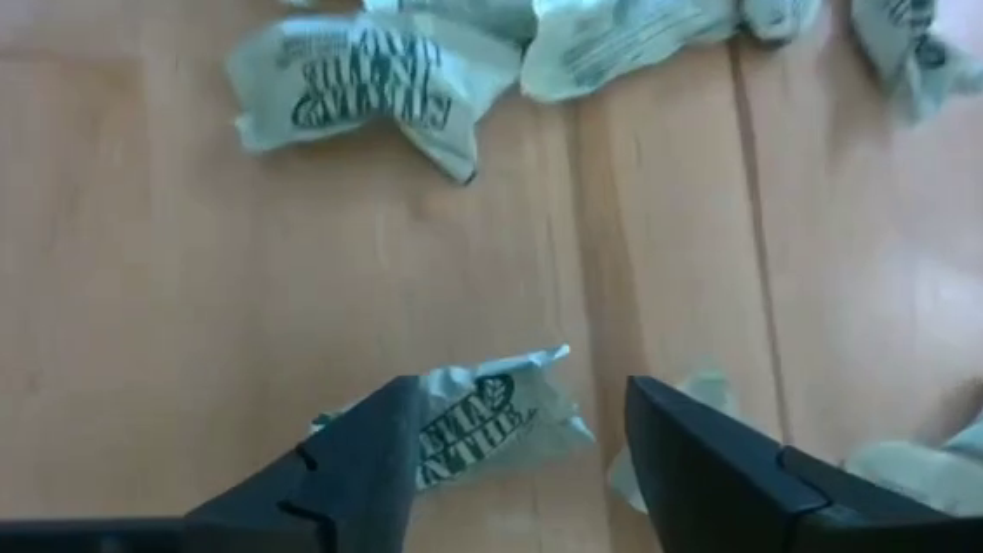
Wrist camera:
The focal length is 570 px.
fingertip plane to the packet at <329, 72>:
0.02 m
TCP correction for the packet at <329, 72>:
Left: 0.04 m, up: 0.06 m
